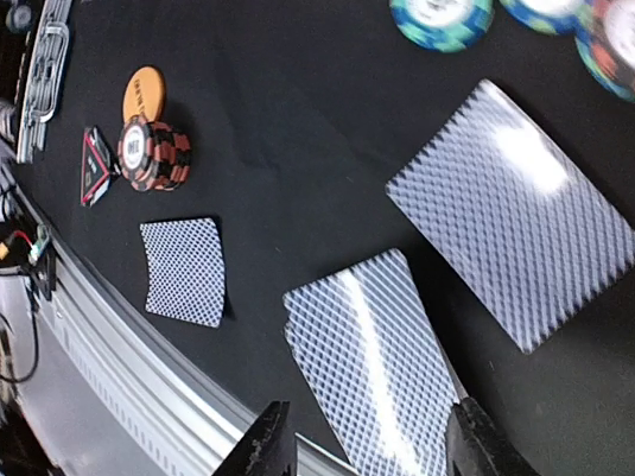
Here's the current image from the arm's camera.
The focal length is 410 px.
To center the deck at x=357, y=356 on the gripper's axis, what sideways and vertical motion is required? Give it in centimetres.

You'd move 0.4 cm to the left and 3.3 cm down.

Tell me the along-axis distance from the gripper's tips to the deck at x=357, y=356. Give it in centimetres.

Something like 5.5 cm.

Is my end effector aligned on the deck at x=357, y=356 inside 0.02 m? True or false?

false

